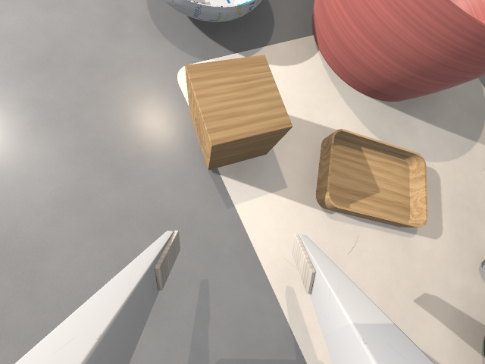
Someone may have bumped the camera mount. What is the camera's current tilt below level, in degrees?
73 degrees.

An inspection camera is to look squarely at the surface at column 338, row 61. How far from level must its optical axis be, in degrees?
19 degrees.

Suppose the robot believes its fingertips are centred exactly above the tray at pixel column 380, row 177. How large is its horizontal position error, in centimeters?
14 cm.

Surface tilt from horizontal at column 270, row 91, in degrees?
0 degrees.

